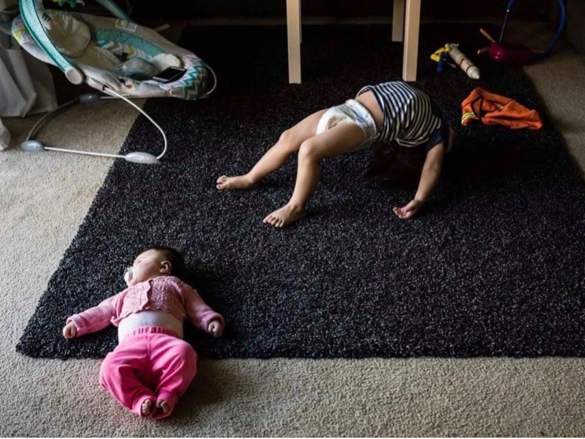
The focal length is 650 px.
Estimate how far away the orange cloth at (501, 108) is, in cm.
248.6
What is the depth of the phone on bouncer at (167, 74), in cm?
249.6
